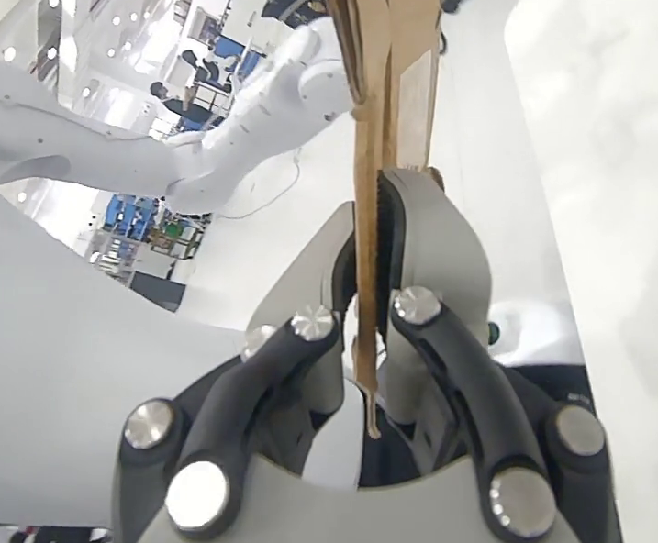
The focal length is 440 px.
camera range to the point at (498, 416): 7.1 centimeters.
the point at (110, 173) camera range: 52.1 centimeters.
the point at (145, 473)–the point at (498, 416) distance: 5.5 centimeters.
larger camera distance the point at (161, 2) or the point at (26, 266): The point at (161, 2).
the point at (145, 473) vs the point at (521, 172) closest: The point at (145, 473).
